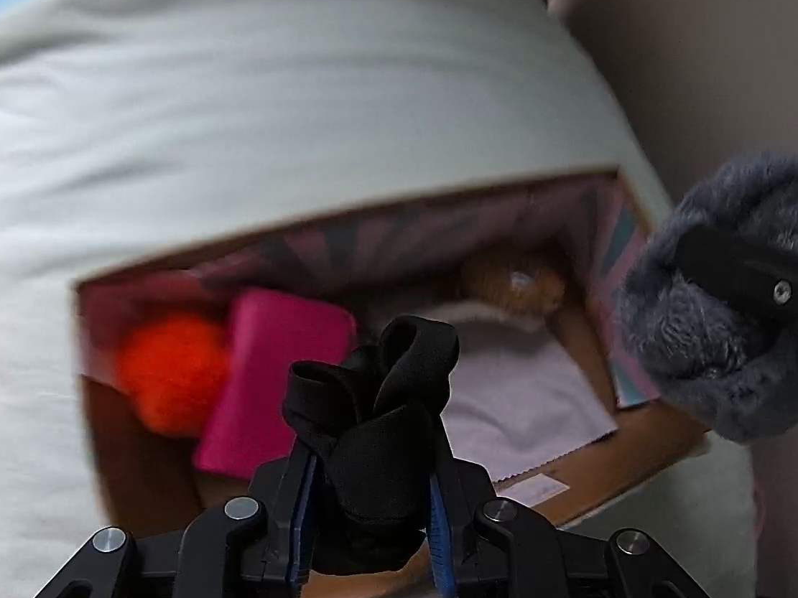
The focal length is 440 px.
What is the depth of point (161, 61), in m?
0.339
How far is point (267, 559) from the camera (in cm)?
7.0
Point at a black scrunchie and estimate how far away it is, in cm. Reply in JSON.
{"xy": [364, 415], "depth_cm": 10.1}
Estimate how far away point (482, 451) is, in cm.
24.8
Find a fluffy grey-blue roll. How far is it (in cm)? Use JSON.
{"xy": [739, 372], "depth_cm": 7.6}
